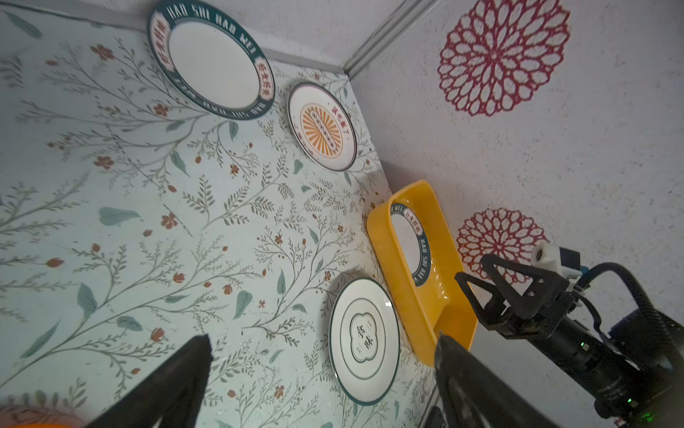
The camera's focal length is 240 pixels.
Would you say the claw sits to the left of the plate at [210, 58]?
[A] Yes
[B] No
B

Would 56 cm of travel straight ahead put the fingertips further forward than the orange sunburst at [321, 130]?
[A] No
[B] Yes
B

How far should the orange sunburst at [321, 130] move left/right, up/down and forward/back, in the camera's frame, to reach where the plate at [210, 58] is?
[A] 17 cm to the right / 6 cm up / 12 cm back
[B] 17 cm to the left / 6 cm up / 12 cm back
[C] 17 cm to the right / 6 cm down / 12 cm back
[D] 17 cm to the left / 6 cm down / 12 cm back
B

